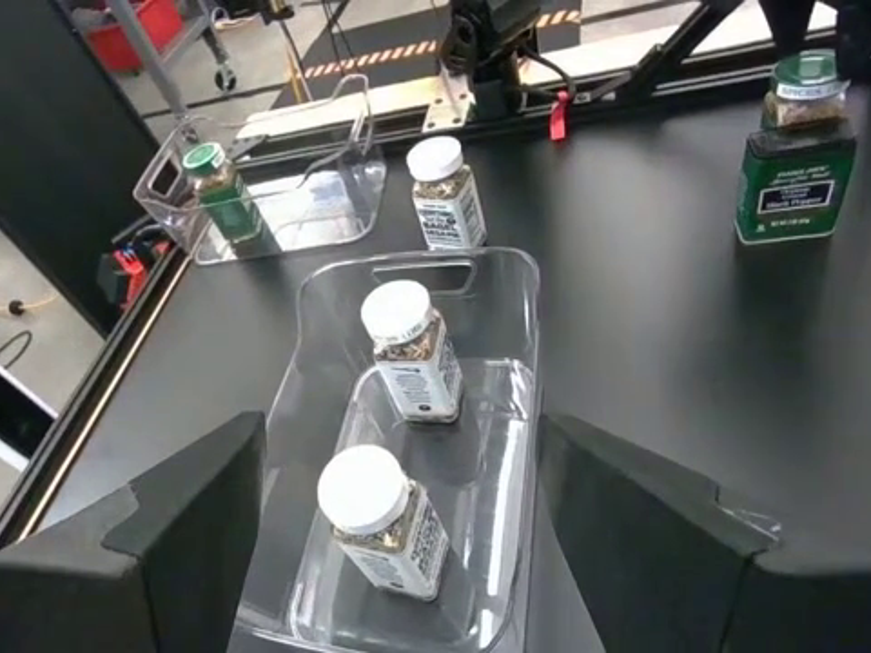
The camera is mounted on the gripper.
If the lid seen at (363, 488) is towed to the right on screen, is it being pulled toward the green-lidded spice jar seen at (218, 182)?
no
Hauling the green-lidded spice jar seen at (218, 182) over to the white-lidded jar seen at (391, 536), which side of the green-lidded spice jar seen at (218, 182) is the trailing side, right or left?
left
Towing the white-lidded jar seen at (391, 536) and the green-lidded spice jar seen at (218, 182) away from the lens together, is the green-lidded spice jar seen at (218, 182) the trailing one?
no
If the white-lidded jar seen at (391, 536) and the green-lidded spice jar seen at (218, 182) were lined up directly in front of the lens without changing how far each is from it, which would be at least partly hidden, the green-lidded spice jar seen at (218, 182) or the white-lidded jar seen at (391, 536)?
the green-lidded spice jar
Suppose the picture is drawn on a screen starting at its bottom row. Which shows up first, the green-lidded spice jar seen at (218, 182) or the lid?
the lid
